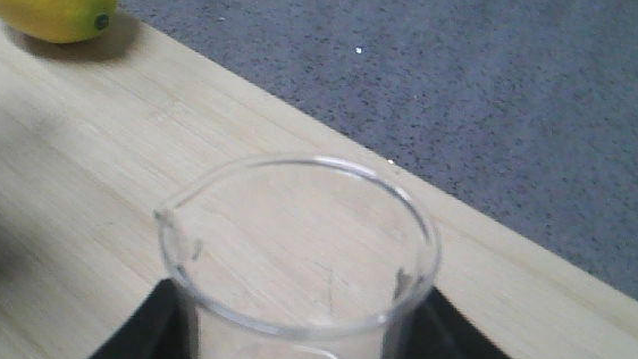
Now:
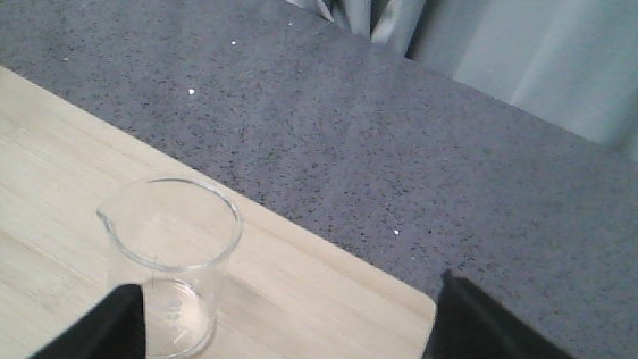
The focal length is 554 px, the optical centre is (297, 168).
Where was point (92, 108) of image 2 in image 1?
[251, 75]
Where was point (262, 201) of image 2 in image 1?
[455, 191]
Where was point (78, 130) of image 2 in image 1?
[239, 103]
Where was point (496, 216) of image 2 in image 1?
out of view
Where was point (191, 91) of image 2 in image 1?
[358, 50]
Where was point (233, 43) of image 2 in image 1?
out of view
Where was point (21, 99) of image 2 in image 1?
[177, 68]
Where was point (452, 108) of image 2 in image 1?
out of view
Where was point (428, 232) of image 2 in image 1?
out of view
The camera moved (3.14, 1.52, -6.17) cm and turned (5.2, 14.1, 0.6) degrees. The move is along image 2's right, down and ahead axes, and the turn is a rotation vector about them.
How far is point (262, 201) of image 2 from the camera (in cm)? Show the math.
Match in image 1: (455, 191)
Lens distortion: small
Corrected for the turn = (455, 191) rotated by (-5.2, -14.1, -0.6) degrees = (316, 239)
Parallax in x = 316 - 262 = 54 px
Pixels from centre = 316 - 297 = 19 px
Depth = (focal length × move right - pixels from centre × move ahead) / parallax = (554 × 3.14 - 19 × (-6.17)) / 54 = (1739.56 - (-117.23)) / 54 = 1856.79 / 54 = 34.4 cm
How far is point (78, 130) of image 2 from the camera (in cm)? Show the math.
Match in image 1: (239, 103)
Lens distortion: small
Corrected for the turn = (239, 103) rotated by (-5.2, -14.1, -0.6) degrees = (95, 153)
Parallax in y = 153 - 130 = 23 px
Pixels from centre = 153 - 168 = -15 px
Depth = (focal length × move down - pixels from centre × move ahead) / parallax = (554 × 1.52 - (-15) × (-6.17)) / 23 = (842.08 - 92.55) / 23 = 749.53 / 23 = 32.6 cm
